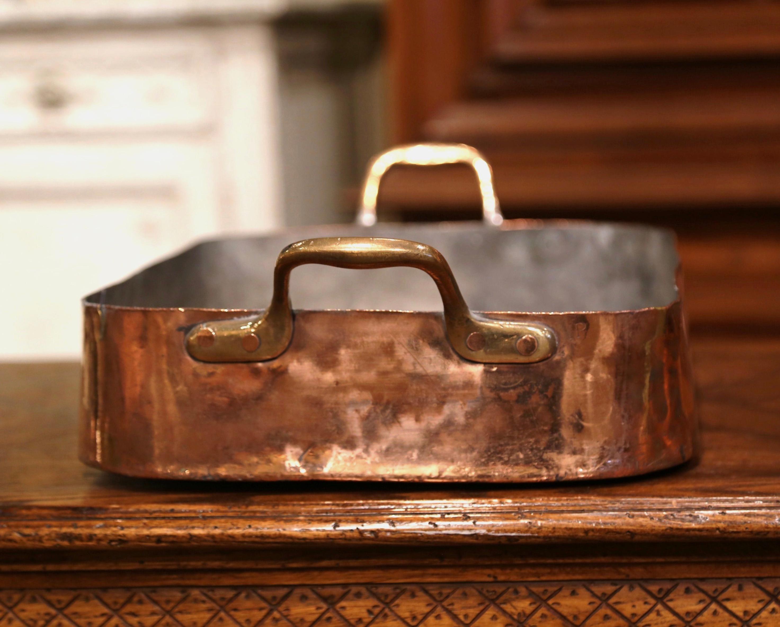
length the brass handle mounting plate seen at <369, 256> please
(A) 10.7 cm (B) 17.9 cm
B
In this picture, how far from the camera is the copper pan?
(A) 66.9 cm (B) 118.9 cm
A
